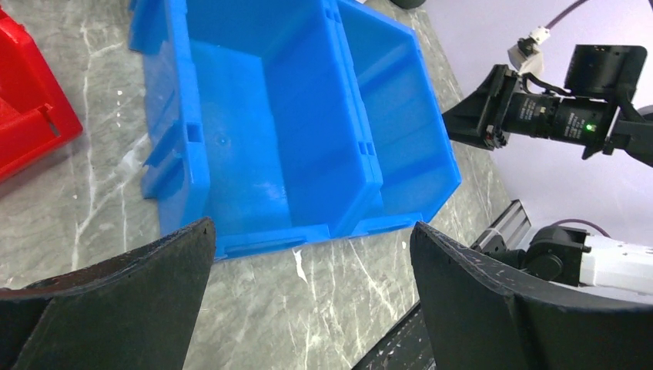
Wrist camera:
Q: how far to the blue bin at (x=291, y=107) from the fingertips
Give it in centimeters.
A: approx. 22.2 centimetres
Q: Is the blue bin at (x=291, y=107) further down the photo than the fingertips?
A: no
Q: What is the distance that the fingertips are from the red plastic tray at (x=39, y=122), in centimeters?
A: approx. 18.4 centimetres
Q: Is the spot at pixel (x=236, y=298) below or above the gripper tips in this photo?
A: below
